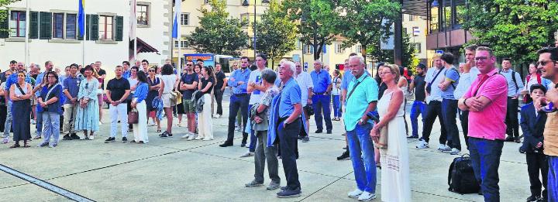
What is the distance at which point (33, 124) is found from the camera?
1477 centimetres

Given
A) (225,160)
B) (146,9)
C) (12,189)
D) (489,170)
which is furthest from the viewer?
(146,9)

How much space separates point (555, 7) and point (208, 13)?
44402 mm

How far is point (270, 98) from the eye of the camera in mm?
6789

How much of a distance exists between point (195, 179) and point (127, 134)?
5884 millimetres

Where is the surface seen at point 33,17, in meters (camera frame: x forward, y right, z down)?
(28.48, -13.95, -4.76)

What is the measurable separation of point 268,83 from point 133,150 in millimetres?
4412

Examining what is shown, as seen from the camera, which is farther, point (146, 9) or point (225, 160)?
point (146, 9)

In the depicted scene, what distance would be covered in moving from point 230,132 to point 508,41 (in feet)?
55.7

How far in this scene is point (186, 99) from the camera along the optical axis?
11500mm

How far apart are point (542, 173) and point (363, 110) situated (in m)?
2.19

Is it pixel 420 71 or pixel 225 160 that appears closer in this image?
pixel 225 160

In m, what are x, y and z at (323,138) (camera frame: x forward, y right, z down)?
(11.67, 1.04, 0.87)

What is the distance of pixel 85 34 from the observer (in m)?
30.1

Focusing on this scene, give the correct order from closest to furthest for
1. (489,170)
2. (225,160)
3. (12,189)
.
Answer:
(489,170)
(12,189)
(225,160)

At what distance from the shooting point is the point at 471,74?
27.7 ft

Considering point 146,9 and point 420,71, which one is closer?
point 420,71

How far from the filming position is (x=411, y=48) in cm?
4506

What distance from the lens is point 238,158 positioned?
896 centimetres

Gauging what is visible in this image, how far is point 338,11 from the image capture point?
4006cm

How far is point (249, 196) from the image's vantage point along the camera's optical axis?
6.28 metres

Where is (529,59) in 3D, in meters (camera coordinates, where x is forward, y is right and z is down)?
(22.41, 11.22, -1.87)

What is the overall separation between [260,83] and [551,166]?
17.6 ft
